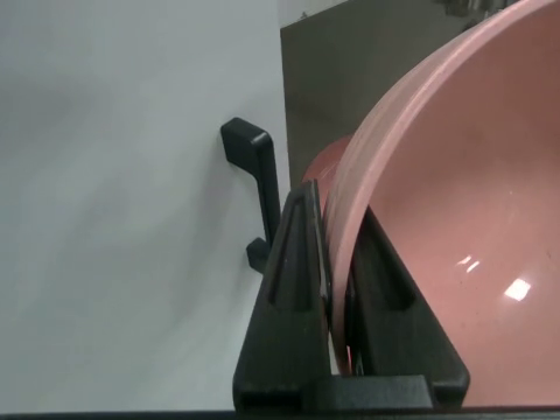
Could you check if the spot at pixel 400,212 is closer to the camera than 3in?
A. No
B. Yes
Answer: A
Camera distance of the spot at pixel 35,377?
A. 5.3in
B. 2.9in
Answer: A
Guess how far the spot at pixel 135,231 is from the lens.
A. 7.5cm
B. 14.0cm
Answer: B
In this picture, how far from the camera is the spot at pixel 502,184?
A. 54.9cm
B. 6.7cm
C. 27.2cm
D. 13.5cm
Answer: D
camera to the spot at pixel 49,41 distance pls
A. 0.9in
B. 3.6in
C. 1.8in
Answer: B
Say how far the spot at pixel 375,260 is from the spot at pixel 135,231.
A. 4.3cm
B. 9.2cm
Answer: B
